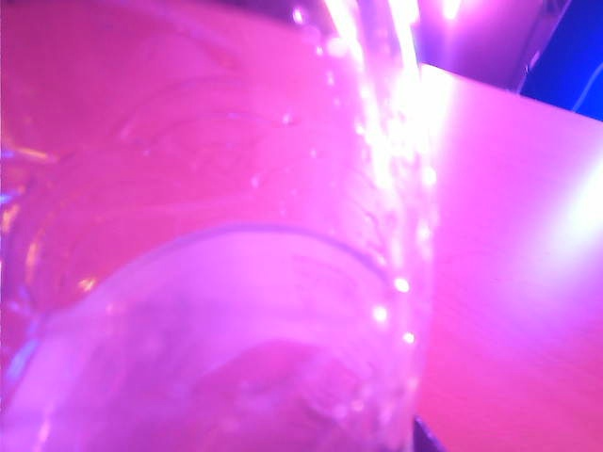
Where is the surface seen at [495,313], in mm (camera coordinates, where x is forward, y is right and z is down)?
(274, 120, 56)

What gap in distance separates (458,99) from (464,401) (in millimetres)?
473

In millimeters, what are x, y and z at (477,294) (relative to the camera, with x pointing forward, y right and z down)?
(285, 113, 46)

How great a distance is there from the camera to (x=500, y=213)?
1.215 ft

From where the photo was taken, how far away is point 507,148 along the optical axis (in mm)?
482

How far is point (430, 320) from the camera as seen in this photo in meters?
0.259

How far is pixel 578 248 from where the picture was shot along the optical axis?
0.346 m

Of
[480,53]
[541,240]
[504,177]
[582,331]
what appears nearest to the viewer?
[582,331]

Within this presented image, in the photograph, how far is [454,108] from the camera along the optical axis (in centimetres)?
55.7

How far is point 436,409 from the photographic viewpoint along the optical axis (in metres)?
0.213

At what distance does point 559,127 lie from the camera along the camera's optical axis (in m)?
0.561

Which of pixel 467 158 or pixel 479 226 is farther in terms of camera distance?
pixel 467 158

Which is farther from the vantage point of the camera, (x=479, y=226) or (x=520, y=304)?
(x=479, y=226)

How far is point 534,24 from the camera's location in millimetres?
1135

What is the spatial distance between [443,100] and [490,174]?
0.633 ft

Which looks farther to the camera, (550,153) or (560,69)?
(560,69)

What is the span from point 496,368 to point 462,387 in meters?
0.028

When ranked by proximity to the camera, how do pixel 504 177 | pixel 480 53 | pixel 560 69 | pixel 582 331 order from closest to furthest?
pixel 582 331 → pixel 504 177 → pixel 560 69 → pixel 480 53

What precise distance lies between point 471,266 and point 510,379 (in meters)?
0.091

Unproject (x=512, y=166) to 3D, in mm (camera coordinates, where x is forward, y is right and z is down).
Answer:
(448, 213, -61)

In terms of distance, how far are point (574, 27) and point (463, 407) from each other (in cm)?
106.8

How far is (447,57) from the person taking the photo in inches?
50.78

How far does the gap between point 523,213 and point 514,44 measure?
1018mm
